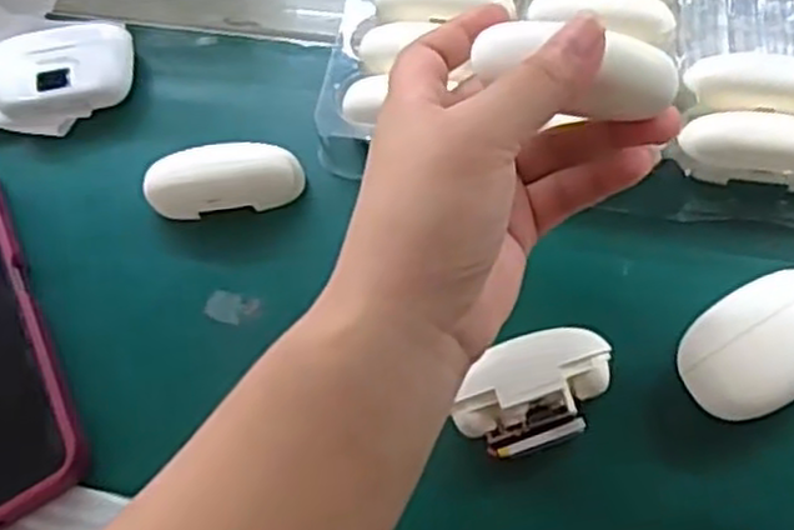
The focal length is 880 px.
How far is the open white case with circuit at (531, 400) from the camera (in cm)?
33.6
